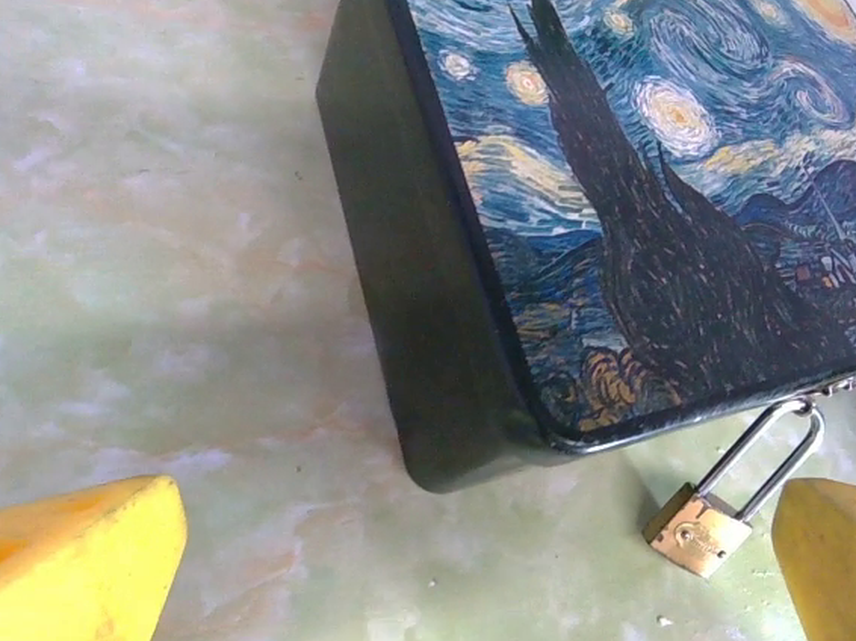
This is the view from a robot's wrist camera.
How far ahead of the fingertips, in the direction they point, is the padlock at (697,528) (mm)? 71 mm.
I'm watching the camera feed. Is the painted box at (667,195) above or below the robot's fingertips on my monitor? Above.
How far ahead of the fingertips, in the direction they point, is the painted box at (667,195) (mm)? 94 mm.
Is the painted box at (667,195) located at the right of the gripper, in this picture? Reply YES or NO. YES.
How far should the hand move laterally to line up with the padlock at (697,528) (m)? 0.076 m right.
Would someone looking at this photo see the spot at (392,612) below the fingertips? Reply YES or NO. YES.
